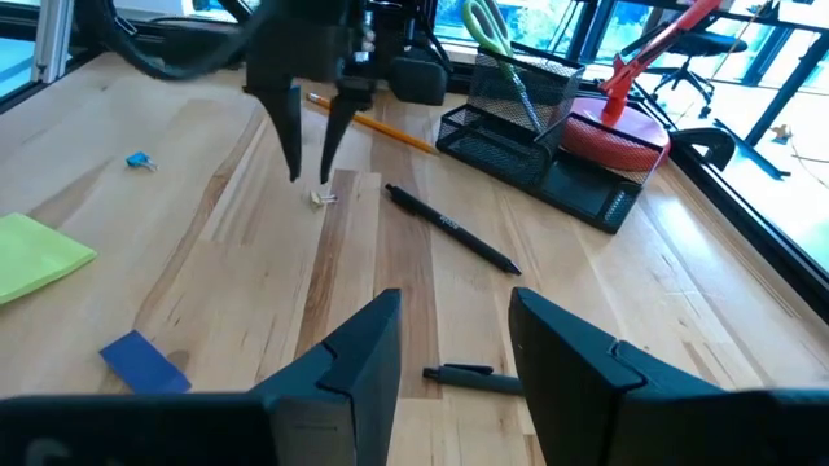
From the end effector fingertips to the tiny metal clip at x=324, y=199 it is 0.277 m.
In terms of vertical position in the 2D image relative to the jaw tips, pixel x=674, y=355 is further down.
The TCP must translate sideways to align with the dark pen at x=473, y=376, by 0.019 m to the right.
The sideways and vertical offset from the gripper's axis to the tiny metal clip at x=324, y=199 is 0.097 m to the left and 0.045 m down.
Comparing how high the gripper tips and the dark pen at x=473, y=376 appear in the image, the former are higher.
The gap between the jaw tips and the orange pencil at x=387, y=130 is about 0.386 m.
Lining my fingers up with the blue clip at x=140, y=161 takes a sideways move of 0.257 m to the left.
